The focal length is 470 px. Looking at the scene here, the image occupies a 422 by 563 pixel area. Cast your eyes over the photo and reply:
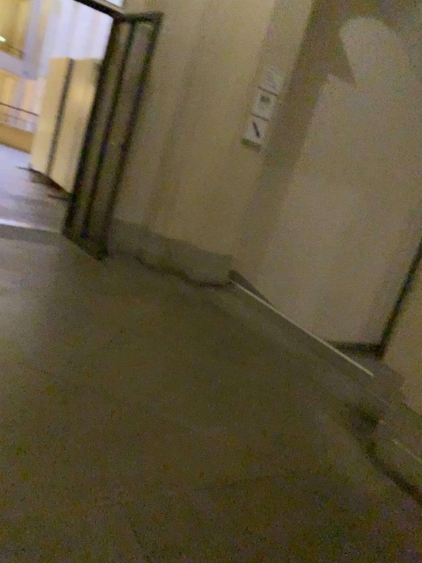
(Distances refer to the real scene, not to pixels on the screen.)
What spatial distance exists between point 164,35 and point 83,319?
9.30 feet

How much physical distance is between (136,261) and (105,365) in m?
2.20

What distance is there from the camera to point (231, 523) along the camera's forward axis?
1.62 meters

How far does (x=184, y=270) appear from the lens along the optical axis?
4484 millimetres

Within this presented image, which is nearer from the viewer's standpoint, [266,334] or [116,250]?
[266,334]

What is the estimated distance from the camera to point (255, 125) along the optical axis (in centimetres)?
420

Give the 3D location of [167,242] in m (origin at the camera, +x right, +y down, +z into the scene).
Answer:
(-0.41, -0.32, 4.50)

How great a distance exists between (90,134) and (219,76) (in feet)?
4.73

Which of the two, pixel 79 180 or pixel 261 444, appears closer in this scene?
pixel 261 444

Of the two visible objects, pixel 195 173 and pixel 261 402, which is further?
pixel 195 173

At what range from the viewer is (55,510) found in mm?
1455

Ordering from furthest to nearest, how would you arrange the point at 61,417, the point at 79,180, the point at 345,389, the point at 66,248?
the point at 79,180 > the point at 66,248 > the point at 345,389 > the point at 61,417

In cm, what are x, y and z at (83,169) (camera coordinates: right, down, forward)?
(-130, -108, 483)

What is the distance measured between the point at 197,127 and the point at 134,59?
0.92m

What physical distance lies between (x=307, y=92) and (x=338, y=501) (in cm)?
411

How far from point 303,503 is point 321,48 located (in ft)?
14.2

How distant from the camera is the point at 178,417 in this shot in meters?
2.16

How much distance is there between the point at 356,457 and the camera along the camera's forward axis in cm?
228

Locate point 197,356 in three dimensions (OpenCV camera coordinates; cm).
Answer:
(-8, 50, 290)

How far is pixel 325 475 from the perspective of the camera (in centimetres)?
206

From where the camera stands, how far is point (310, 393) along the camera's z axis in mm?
2842

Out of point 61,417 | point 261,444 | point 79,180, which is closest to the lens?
point 61,417

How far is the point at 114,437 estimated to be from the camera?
6.15 feet
